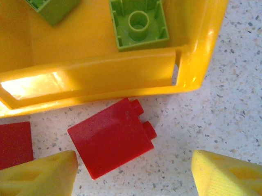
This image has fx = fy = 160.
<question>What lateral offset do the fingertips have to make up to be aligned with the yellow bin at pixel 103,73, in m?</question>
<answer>Around 0.016 m left.</answer>
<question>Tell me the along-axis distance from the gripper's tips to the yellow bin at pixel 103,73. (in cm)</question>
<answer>Roughly 0.8 cm ahead of the tips.</answer>
